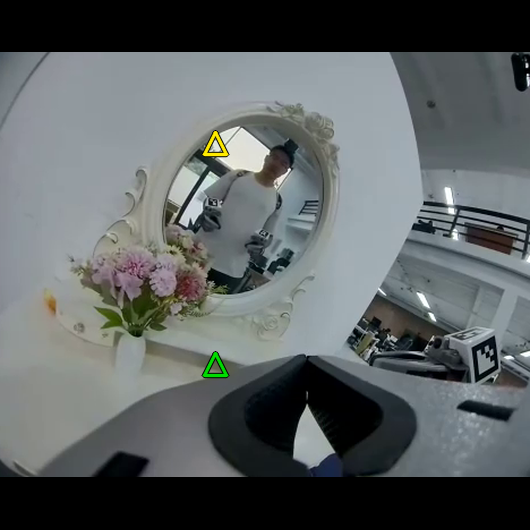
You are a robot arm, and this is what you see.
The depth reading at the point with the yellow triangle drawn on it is 39.9 centimetres.
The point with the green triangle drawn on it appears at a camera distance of 48.6 centimetres.
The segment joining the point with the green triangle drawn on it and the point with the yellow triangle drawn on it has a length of 62.2 centimetres.
